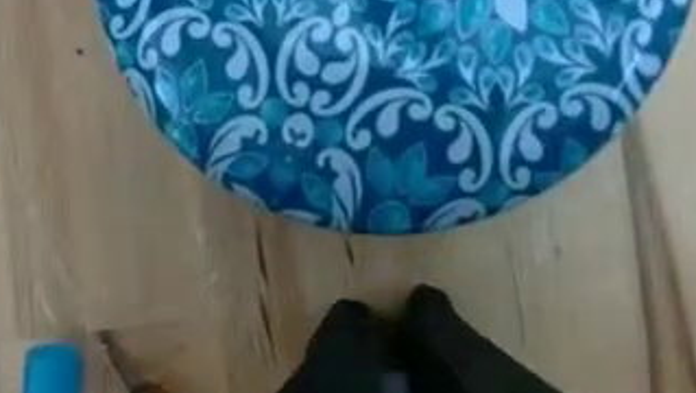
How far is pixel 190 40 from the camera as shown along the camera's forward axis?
2.90 inches

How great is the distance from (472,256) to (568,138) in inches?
1.10

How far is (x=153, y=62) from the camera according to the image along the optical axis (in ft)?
0.242

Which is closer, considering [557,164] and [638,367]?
[557,164]

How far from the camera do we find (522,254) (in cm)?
9.8

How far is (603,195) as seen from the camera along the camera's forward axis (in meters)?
0.097

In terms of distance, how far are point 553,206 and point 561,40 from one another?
3.0cm

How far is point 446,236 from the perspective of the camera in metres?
0.098

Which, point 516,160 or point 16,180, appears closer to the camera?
point 516,160

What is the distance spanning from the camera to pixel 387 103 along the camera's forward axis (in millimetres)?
74

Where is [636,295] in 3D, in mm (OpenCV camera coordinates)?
(39, 14, 98)

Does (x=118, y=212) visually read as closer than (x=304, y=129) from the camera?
No

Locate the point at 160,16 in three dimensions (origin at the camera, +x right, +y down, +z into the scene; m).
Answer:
(-0.020, -0.019, 0.074)

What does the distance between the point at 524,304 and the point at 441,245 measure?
1.4cm

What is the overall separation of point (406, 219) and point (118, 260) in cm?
4.6

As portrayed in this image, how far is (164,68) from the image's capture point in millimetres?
74

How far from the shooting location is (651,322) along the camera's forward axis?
0.098 meters

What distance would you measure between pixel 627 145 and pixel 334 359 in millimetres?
49

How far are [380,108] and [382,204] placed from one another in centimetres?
1.0

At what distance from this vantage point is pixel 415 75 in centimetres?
7.3

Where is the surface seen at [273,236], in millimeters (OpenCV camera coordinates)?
(-10, 6, 99)
